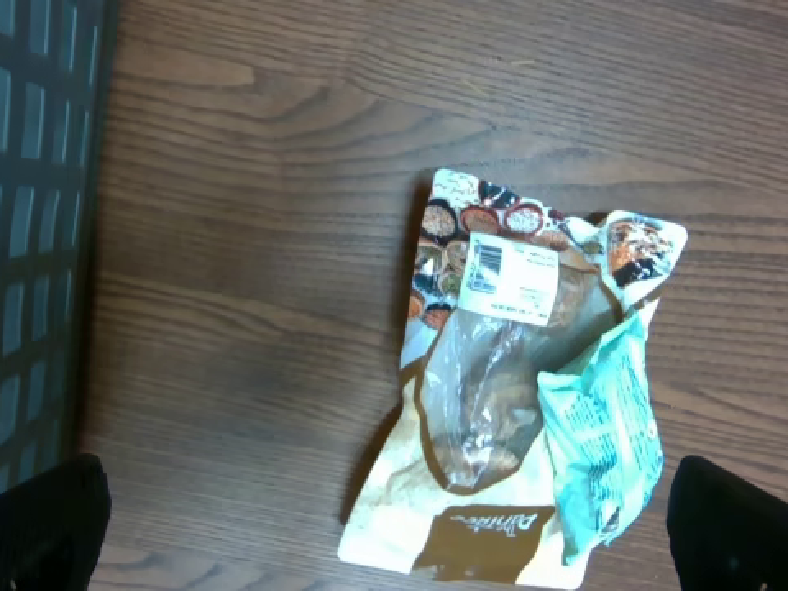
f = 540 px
For moving the white barcode label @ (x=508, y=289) to the packet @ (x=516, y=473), state the direction in the image: up or down.
Options: up | down
down

Does the white barcode label measure less than 30 millimeters in width?
Options: No | Yes
No

Which horizontal direction should the packet be moved so that it is in the centre of the image, not off to one side?
Options: left | right
left

